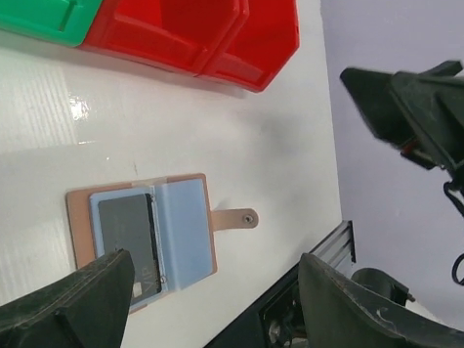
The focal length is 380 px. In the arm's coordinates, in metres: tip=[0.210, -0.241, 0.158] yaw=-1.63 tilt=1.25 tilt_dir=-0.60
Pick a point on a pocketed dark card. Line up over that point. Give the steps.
Pocketed dark card: pixel (127, 217)
Going straight down, the gripper lands at: (15, 248)
Gap right in the image ≈ 0.082 m
Gap up in the image ≈ 0.023 m
Image right, in the arm's axes = (cos(yaw), sin(yaw)) = (cos(-1.63), sin(-1.63)) = (-0.059, -0.998)
Image up, in the arm's axes = (-sin(yaw), cos(yaw)) = (0.998, -0.059)
Move = gap right × image right + gap up × image up = 0.082 × (-0.059, -0.998) + 0.023 × (0.998, -0.059) = (0.018, -0.083) m
New position = tip + move = (0.210, -0.241) + (0.018, -0.083) = (0.228, -0.324) m
Distance to move = √(0.018² + (-0.083)²) = 0.085 m
Lined up before the move (within 0.02 m)? 0.085 ≥ 0.02, so no
